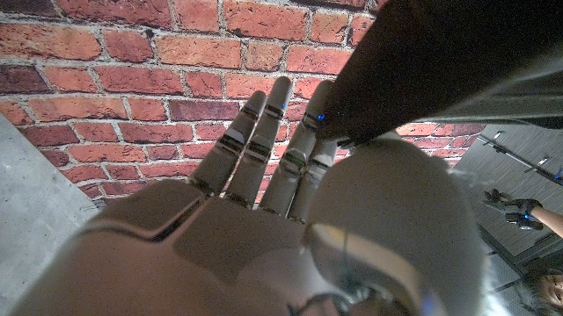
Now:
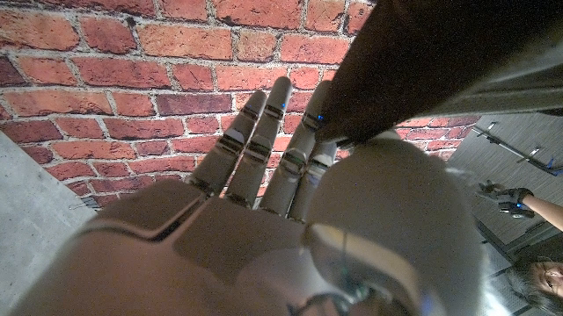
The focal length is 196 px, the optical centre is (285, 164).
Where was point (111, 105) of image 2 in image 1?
[126, 110]
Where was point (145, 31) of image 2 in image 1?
[162, 41]
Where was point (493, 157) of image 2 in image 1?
[500, 166]
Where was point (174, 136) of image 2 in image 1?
[183, 141]
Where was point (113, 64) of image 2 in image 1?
[131, 72]
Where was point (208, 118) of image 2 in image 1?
[216, 125]
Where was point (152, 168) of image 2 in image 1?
[161, 173]
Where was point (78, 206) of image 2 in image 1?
[89, 208]
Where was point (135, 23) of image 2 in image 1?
[153, 34]
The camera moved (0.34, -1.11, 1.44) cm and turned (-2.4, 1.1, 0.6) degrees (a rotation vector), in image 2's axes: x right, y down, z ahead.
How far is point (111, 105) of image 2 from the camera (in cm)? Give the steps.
Match in image 1: (126, 110)
Lens distortion: small
Corrected for the turn = (126, 110) rotated by (2.4, -1.1, -0.6) degrees = (117, 102)
Shift in x = 117 - 111 = 6 px, too small to triangulate
Estimated depth ≈ 48.0 cm
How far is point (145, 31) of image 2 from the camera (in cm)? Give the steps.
Match in image 1: (162, 41)
Lens distortion: small, but non-square pixels can throw off triangulation
Estimated depth ≈ 39.9 cm
